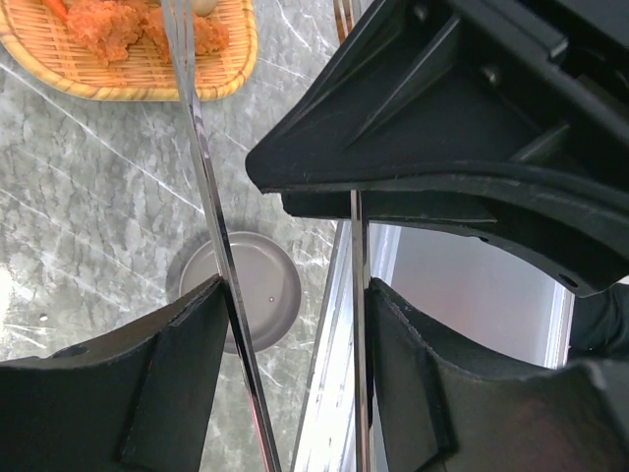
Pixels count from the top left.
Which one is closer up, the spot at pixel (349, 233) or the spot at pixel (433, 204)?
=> the spot at pixel (433, 204)
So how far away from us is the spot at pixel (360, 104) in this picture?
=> roughly 118 mm
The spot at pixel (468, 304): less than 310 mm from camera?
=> nope
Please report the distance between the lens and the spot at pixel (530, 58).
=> roughly 86 mm
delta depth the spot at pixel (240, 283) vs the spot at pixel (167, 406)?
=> roughly 283 mm
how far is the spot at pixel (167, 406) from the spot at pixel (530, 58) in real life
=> roughly 115 mm
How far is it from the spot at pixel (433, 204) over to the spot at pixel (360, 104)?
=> roughly 47 mm
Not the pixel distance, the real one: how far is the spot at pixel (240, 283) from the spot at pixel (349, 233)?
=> roughly 145 mm
